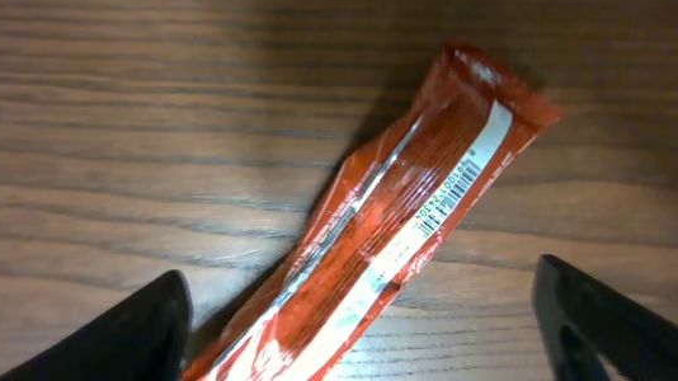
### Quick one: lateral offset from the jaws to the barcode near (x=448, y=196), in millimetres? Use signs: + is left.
-34

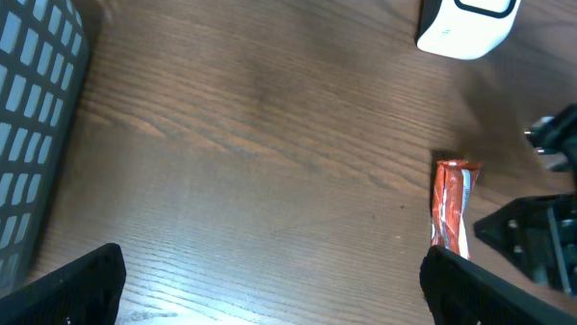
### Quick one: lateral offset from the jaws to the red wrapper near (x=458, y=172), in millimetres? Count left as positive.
-218

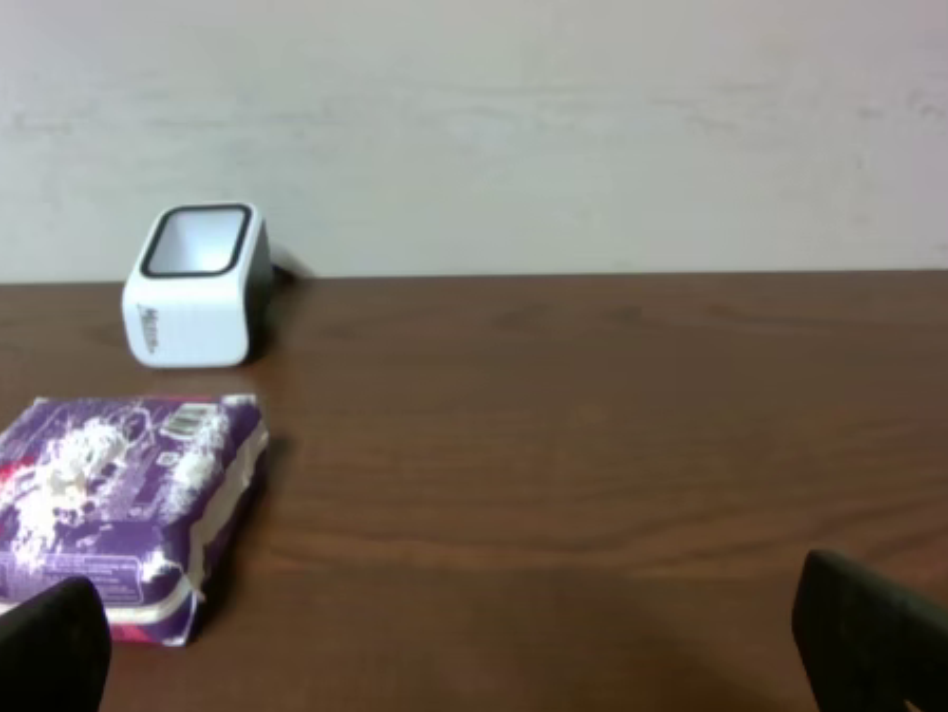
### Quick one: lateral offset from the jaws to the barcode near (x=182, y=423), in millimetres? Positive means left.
+125

